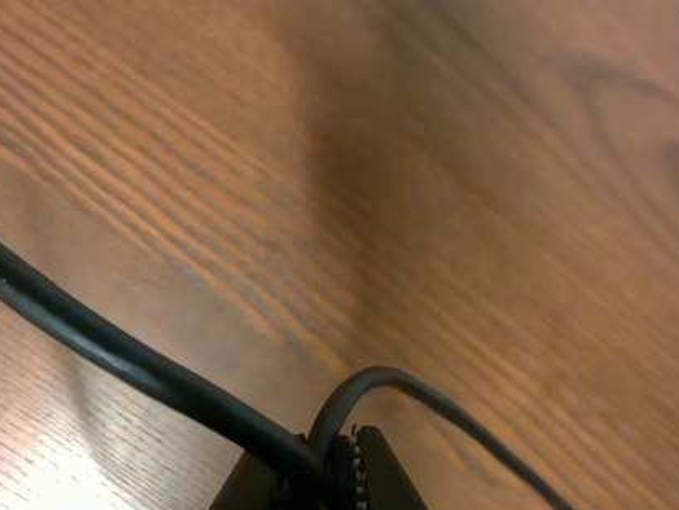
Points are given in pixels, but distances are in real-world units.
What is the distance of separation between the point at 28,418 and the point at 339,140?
230 millimetres

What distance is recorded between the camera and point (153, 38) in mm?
301

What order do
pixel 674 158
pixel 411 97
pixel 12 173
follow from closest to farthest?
pixel 12 173, pixel 411 97, pixel 674 158

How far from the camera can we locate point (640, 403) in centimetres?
35.0

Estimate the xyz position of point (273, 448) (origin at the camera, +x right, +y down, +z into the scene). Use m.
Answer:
(-0.010, 0.029, 0.080)

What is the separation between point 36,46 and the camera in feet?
0.943

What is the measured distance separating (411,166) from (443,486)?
19.3 centimetres

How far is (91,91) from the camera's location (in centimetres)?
29.2

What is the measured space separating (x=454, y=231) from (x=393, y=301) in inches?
2.29

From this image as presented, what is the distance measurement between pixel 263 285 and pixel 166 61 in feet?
0.452

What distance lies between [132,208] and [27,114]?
74mm

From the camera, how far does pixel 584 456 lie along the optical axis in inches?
13.35

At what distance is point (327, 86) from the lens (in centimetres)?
32.0

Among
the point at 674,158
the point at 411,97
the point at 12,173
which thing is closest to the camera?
the point at 12,173

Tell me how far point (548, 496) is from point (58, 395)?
0.296 meters

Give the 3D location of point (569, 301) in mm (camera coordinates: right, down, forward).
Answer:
(147, 30, 344)

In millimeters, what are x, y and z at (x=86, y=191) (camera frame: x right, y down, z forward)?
(-138, -34, 288)

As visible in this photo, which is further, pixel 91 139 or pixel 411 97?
pixel 411 97

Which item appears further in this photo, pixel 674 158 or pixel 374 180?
pixel 674 158

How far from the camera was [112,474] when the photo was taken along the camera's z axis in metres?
0.280

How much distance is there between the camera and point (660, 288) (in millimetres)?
359

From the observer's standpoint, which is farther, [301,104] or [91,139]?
[301,104]

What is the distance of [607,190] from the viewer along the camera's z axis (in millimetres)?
355
